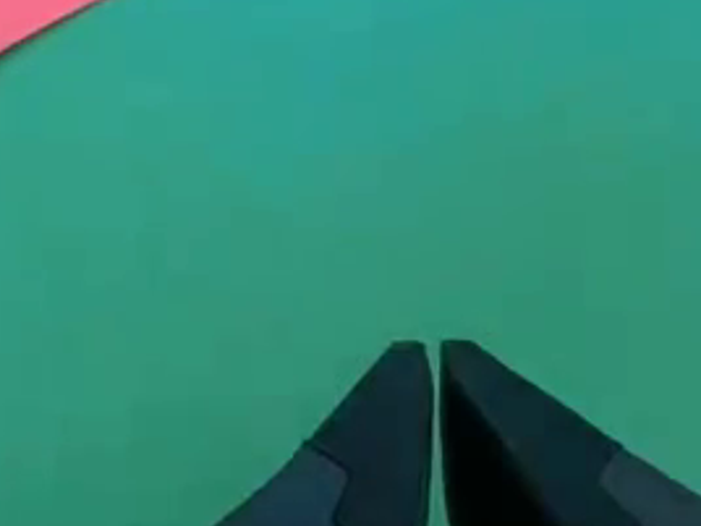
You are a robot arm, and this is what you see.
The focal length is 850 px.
From the camera, pixel (372, 244) is more distant than pixel (482, 388) by 60 millimetres.
Pixel (6, 22) sits 159 millimetres from the camera.
A string stretched from pixel (6, 22) to pixel (372, 244) would measure 82 millimetres.
Pixel (631, 90) lies at roughly 163 millimetres from the camera.
The z-distance from the camera to pixel (644, 341) is 148 millimetres.
Relative to the camera, pixel (697, 134) sits at a depth of 161 millimetres.
